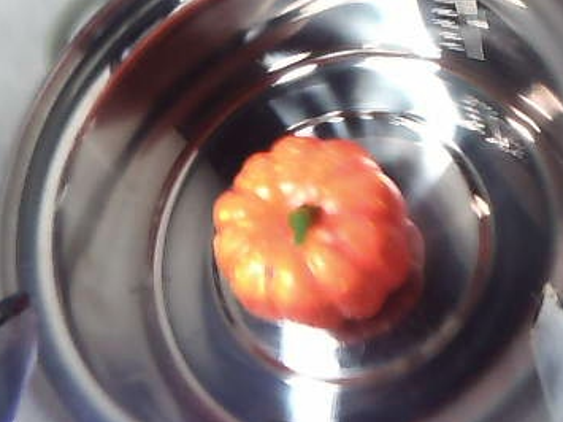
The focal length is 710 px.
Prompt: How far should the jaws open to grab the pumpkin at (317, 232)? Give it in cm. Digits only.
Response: 8.4

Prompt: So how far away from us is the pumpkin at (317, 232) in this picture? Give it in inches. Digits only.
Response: 10.6

